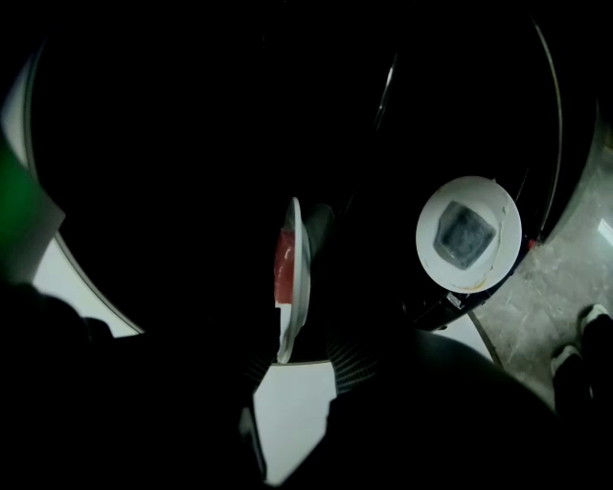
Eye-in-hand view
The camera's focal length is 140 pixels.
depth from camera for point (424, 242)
about 0.185 metres
